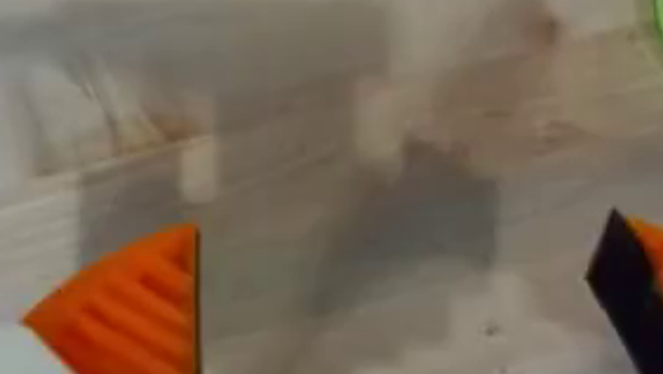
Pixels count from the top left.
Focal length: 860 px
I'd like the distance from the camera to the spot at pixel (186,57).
14.9 inches
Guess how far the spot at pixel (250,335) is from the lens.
15.5 inches
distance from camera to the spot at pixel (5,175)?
14.4 inches
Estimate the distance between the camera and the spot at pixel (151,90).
14.8 inches
